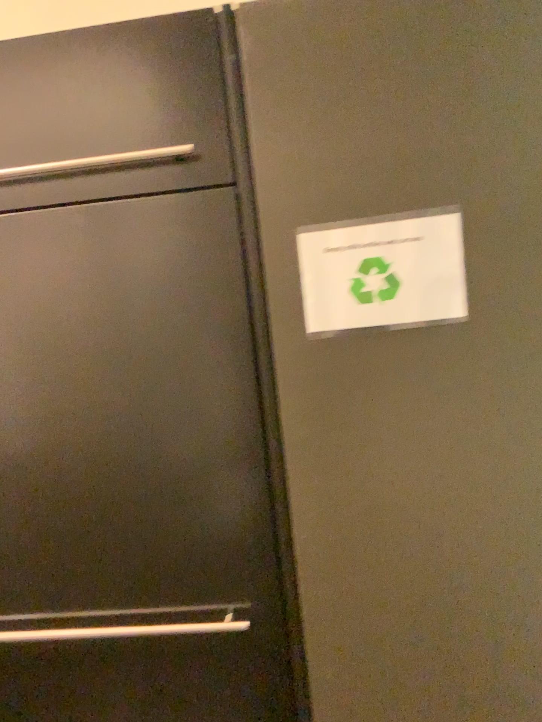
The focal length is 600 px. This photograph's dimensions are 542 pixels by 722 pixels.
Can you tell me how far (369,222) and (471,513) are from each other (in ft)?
1.39

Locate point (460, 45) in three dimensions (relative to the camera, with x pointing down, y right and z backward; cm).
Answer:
(-39, 24, -76)

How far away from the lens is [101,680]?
3.04 ft

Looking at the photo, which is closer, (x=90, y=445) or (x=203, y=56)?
(x=203, y=56)

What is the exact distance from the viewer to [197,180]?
32.0 inches

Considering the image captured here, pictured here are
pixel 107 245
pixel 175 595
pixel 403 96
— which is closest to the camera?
pixel 403 96

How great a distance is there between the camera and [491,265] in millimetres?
789

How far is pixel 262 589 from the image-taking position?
0.88m

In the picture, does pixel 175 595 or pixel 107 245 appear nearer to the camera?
pixel 107 245

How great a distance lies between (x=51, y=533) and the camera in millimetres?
895

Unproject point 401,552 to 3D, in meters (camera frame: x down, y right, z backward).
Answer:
(0.28, 0.19, -0.85)

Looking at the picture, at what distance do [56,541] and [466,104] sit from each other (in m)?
0.84

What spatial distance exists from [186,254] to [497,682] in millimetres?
754

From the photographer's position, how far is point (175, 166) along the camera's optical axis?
813 millimetres

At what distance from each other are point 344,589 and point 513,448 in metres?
0.31

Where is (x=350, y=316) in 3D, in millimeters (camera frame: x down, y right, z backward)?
(-50, 109, -812)

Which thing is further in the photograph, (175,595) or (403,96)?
(175,595)

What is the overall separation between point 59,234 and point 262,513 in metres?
0.49

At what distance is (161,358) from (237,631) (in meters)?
0.42

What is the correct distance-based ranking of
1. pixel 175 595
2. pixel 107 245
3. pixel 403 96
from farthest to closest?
1. pixel 175 595
2. pixel 107 245
3. pixel 403 96

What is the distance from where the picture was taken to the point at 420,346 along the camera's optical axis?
2.66 feet

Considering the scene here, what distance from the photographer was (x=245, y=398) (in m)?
0.84

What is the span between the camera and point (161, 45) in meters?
0.80
